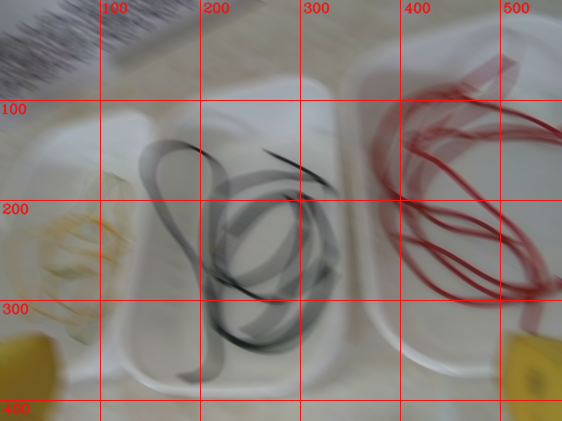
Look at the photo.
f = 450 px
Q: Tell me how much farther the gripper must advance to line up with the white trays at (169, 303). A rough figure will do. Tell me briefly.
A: Roughly 216 mm.
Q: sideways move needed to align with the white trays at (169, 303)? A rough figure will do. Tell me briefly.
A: It's 87 mm left.
